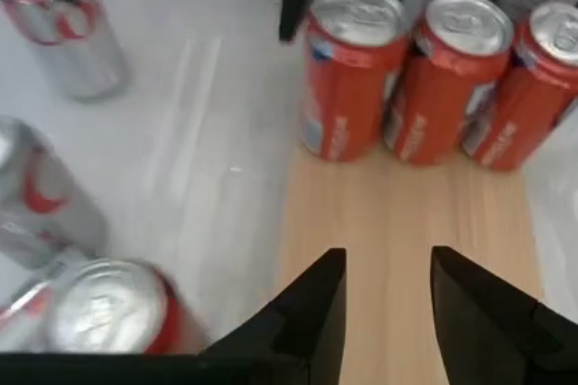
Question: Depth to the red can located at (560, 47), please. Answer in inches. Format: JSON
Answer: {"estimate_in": 10.7}

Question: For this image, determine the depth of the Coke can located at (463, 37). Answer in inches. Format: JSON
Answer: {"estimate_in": 10.4}

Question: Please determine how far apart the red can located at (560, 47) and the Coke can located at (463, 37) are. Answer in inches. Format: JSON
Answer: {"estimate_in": 2.5}

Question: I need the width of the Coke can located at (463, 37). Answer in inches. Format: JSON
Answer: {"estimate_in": 2.4}

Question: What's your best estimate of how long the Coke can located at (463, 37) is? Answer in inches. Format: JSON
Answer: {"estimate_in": 5.0}

